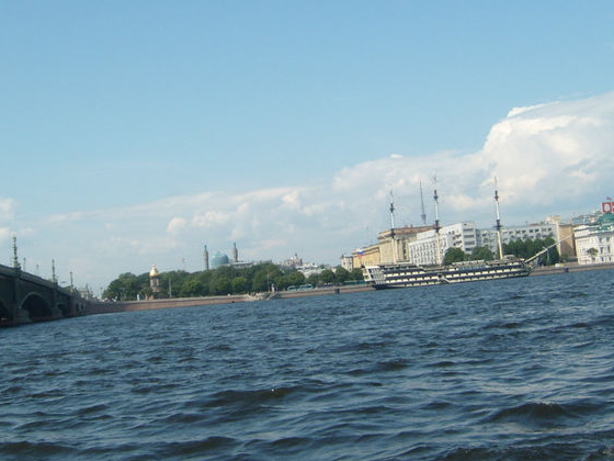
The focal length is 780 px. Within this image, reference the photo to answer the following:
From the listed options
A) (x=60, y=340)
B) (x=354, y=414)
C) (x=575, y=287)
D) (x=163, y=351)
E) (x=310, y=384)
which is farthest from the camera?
(x=575, y=287)

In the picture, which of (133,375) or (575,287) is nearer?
(133,375)

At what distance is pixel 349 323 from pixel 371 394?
32.9m

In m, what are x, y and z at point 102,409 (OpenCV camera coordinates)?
(-5.03, 4.40, 19.09)

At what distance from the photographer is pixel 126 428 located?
1624 centimetres

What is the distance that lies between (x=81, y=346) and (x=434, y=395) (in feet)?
121

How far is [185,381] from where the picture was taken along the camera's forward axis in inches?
937

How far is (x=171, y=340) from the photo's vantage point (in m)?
48.0

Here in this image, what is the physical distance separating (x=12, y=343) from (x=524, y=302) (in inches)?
1526

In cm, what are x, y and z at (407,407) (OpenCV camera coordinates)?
(198, 352, 1586)

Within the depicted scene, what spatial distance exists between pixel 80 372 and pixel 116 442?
1607cm

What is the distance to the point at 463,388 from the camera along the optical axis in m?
17.7

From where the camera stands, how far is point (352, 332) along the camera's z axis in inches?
1602

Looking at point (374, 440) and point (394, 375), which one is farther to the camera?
point (394, 375)

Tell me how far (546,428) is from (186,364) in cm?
1863

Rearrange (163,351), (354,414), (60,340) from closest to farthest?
(354,414) < (163,351) < (60,340)

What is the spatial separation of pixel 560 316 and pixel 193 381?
20.7 m

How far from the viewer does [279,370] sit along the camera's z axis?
2438 cm

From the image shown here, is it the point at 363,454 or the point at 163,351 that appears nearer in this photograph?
the point at 363,454

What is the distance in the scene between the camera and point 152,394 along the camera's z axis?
2132 centimetres

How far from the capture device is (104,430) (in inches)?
637

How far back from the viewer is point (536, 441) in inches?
479

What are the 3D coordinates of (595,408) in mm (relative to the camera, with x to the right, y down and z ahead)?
(5109, 3148, 14300)
